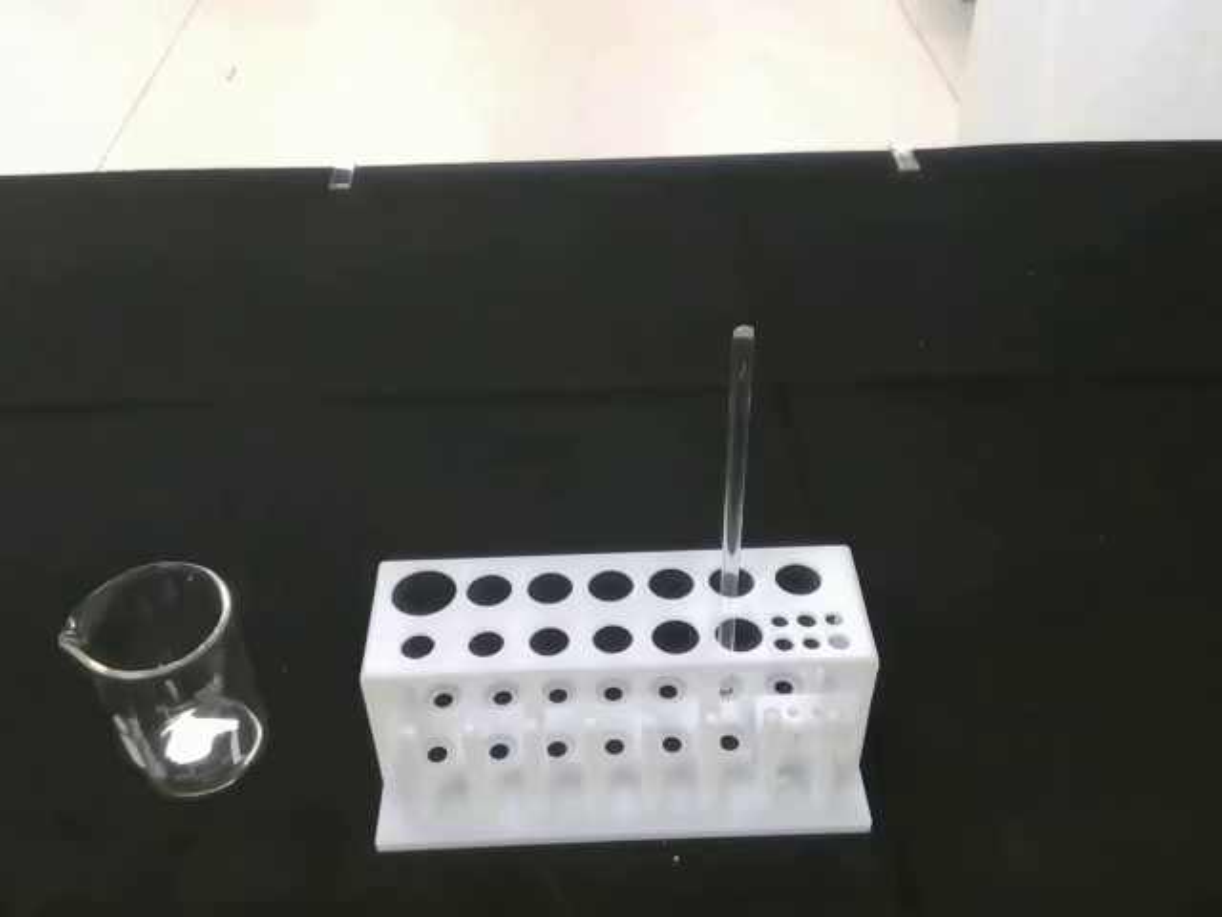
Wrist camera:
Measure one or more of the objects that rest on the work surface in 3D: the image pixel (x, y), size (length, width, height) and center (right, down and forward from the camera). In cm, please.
white test tube rack: [564, 698]; [22.5, 9.5, 9.3]; [0.4, 11.2, 55.3] cm
glass beaker: [163, 650]; [7.2, 6.6, 9.8]; [-20.7, 10.7, 56.0] cm

